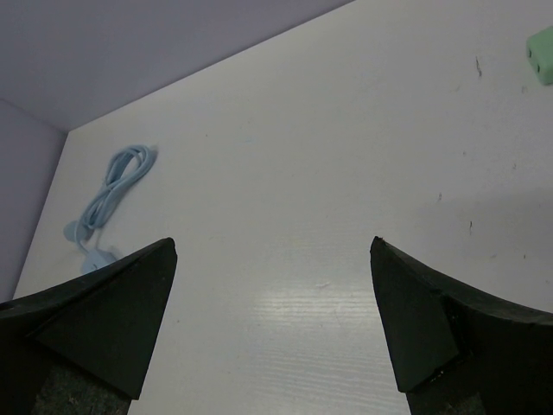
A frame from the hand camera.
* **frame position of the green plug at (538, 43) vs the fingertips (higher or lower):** higher
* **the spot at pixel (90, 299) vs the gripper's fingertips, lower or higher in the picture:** lower
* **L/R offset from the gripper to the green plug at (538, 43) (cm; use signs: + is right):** 21.6
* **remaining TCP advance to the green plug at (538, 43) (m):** 0.203
